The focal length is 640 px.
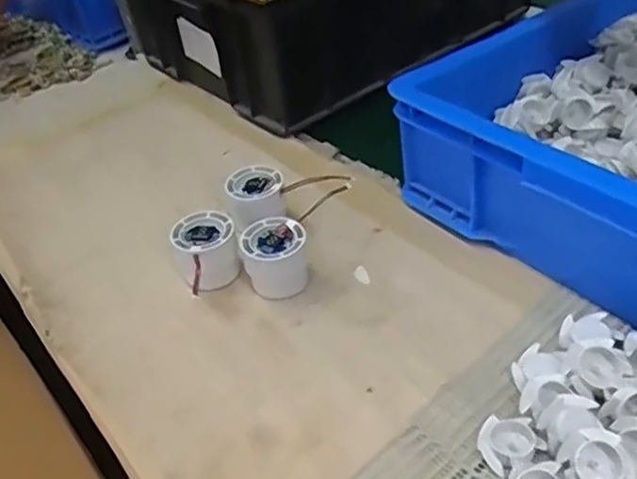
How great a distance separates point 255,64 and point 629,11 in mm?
401

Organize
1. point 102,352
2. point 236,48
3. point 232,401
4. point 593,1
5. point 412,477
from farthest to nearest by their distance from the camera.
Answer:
point 236,48
point 593,1
point 102,352
point 232,401
point 412,477

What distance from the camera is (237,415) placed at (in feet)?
1.462

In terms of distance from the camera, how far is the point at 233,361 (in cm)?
48.2

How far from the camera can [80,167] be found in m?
0.766

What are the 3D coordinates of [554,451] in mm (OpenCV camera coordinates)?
(143, 128, 386)

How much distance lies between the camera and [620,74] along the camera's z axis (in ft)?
2.000

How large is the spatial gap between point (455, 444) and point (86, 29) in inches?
33.84

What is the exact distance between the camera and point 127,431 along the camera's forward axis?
43.8 centimetres

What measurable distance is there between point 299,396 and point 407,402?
77mm

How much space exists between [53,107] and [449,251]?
60.7 cm

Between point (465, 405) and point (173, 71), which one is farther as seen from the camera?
point (173, 71)

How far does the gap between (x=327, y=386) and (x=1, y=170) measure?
52.9 cm

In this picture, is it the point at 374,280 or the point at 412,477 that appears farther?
the point at 374,280

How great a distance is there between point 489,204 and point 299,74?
275mm

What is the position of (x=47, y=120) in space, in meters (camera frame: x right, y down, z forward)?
(-0.365, -0.160, 0.855)

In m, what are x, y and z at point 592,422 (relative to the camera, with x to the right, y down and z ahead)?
(0.169, 0.113, 0.392)

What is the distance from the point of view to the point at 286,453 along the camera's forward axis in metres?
0.423

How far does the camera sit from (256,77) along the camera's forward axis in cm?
72.9

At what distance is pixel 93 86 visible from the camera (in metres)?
0.923

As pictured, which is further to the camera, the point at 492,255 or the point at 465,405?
the point at 492,255

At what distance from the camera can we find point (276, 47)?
0.638m

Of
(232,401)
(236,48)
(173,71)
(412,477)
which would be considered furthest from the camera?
(173,71)
